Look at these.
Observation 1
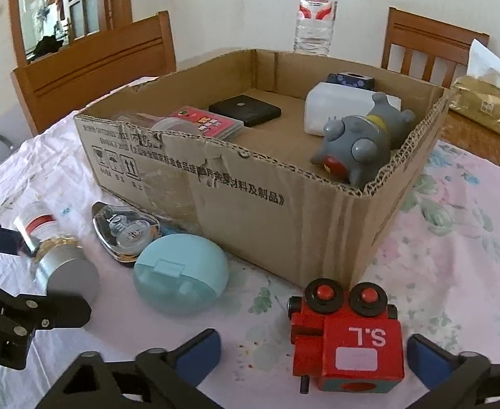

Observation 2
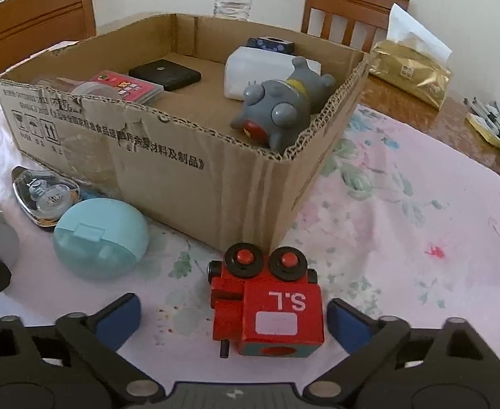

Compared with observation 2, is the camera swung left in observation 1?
Yes.
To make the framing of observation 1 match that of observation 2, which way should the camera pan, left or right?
Right.
